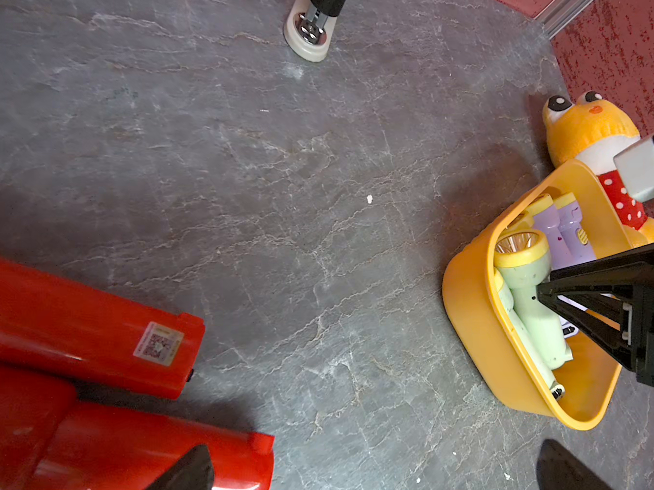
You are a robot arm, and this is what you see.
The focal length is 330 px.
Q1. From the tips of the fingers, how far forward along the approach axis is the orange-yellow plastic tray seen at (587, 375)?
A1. about 158 millimeters

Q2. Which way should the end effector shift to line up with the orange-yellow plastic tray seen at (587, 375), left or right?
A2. right

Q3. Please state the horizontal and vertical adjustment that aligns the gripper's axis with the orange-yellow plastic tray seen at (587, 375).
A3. right 188 millimeters, down 119 millimeters

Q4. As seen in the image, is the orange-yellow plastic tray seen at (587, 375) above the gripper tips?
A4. yes

